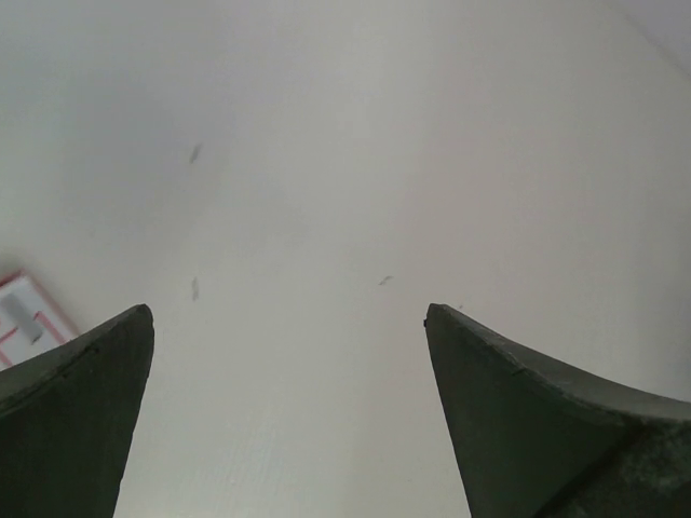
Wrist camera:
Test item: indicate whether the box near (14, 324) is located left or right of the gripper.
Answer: left
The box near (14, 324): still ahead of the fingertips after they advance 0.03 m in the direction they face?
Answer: yes
